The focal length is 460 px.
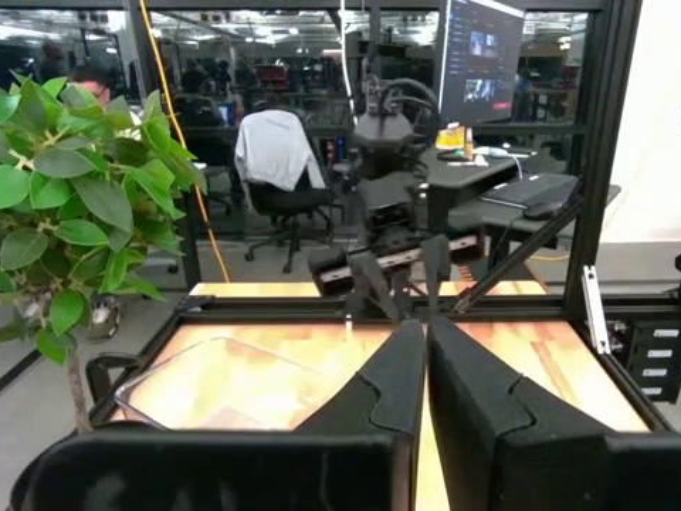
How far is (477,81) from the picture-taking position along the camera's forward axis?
4.500ft

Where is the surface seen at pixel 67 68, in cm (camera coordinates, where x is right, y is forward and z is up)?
(-184.8, 330.5, 127.1)

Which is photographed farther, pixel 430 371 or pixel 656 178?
pixel 656 178

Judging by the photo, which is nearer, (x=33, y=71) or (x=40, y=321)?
(x=40, y=321)

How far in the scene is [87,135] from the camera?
30.1 centimetres

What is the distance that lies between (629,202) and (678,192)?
36.8 centimetres

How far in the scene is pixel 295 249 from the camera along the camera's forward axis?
3265 mm

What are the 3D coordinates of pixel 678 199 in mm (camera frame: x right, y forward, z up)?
(2512, 3166, 419)

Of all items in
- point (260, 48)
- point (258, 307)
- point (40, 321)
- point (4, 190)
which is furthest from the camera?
point (260, 48)

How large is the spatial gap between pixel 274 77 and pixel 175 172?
340.9 cm

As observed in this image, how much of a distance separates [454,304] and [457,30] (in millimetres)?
793

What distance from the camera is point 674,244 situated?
321.8 centimetres

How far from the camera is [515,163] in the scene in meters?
1.47

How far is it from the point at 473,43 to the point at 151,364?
1.17m

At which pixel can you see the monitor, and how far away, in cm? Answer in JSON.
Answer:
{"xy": [484, 53], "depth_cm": 136.0}

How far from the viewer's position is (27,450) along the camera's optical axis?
1.80 m

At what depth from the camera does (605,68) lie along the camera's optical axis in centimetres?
62.8

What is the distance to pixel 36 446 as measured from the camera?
1817mm
